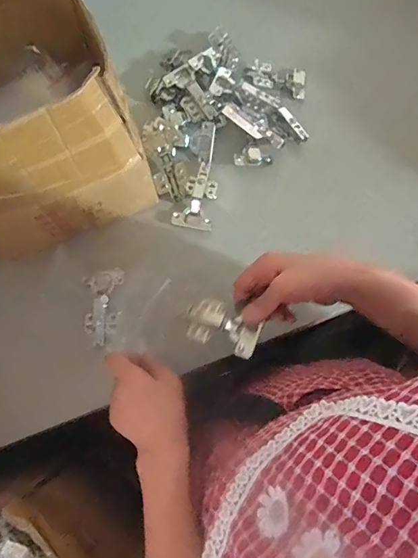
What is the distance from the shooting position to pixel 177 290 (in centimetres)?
53.3

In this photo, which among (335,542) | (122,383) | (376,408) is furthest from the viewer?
(122,383)

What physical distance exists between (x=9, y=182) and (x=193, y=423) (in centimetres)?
46.7

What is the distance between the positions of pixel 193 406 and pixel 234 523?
0.424m

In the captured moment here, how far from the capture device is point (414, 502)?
179 mm

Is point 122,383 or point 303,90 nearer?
point 122,383

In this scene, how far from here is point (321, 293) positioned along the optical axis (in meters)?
0.410

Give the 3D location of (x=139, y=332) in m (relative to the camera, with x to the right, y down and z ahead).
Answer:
(-0.095, 0.073, 0.519)

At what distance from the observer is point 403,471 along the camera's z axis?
7.30 inches

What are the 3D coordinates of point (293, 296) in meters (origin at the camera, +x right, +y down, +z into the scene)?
(0.092, 0.019, 0.419)

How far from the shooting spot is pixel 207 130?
23.55 inches

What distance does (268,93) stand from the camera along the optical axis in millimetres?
640

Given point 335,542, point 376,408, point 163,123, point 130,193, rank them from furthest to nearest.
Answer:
point 163,123, point 130,193, point 376,408, point 335,542

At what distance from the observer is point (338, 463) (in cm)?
20.9

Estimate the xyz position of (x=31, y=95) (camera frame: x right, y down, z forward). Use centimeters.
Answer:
(-28.2, -29.1, 60.9)

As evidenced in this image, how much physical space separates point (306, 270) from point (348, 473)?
23.8 cm

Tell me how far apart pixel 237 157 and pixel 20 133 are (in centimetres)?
33.5

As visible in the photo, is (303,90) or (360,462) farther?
(303,90)

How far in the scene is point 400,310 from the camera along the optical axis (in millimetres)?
393

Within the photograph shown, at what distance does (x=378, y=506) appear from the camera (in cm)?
18.9

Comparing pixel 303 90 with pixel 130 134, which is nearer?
pixel 130 134

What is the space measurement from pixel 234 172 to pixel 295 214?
11.6 cm

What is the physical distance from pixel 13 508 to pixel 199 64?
0.674m
